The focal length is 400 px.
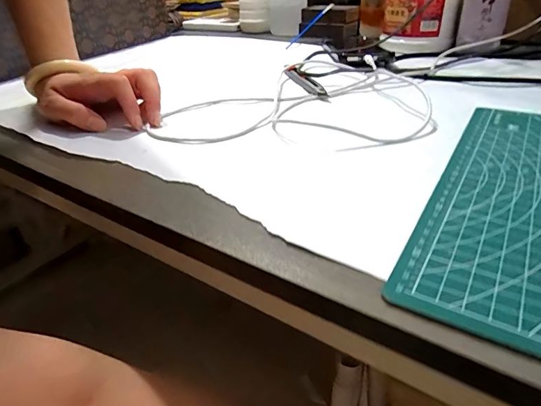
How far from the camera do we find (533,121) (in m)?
0.358

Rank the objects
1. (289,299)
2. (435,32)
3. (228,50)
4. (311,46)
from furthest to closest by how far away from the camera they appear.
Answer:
(228,50) → (311,46) → (435,32) → (289,299)

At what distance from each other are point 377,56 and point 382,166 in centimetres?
17.2

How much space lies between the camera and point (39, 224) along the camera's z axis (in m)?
1.118

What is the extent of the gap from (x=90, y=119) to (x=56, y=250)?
0.912 m

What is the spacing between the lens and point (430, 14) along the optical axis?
1.978ft

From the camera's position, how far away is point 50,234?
1.136 m

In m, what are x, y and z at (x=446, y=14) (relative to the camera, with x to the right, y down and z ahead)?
(0.263, -0.283, 0.599)

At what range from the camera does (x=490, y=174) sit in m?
0.276

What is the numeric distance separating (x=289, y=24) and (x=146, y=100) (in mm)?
556

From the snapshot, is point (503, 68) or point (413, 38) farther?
point (413, 38)

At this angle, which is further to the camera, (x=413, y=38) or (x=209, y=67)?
(x=209, y=67)

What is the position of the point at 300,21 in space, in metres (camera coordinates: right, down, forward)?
(0.062, -0.376, 0.814)

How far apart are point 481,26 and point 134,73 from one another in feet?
1.645

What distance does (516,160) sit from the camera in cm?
29.2

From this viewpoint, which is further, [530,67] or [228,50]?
[228,50]

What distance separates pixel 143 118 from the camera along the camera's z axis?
14.58 inches

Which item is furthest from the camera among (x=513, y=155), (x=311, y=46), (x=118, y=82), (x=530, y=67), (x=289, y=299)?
(x=311, y=46)

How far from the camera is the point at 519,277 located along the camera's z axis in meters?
0.187

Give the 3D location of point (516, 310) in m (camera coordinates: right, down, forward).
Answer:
(0.100, 0.044, 0.169)

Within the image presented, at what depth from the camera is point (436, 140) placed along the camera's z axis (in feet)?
1.376

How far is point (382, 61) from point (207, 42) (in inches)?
18.15

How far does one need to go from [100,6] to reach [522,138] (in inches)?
27.65
